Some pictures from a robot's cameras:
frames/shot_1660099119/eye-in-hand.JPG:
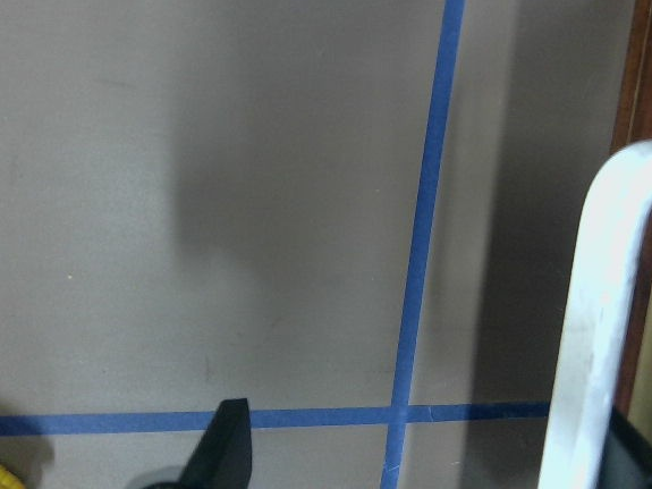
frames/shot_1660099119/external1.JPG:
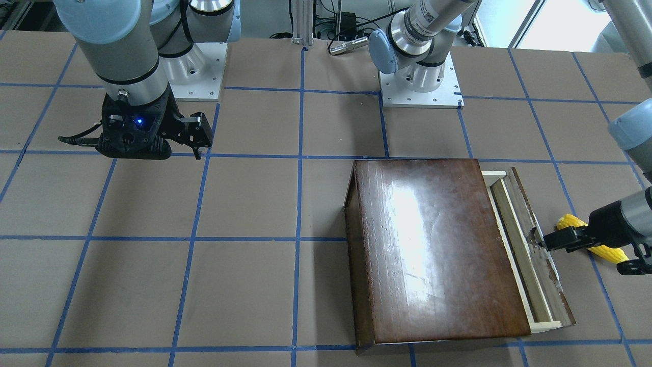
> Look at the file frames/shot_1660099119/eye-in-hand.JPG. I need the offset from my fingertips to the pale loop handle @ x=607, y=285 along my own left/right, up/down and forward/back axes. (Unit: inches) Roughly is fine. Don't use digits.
right: two inches; up: two inches; back: one inch
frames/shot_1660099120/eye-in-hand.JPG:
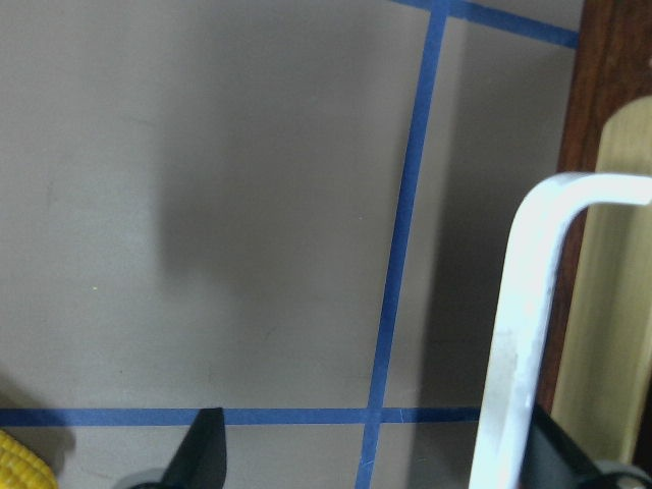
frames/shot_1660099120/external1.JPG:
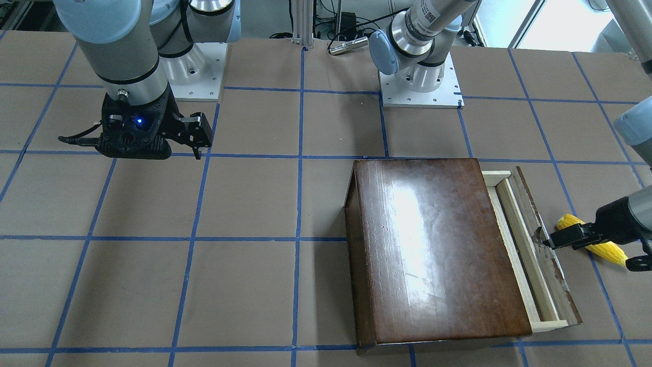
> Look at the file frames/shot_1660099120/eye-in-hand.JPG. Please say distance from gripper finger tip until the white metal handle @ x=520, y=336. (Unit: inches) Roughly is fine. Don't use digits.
two inches
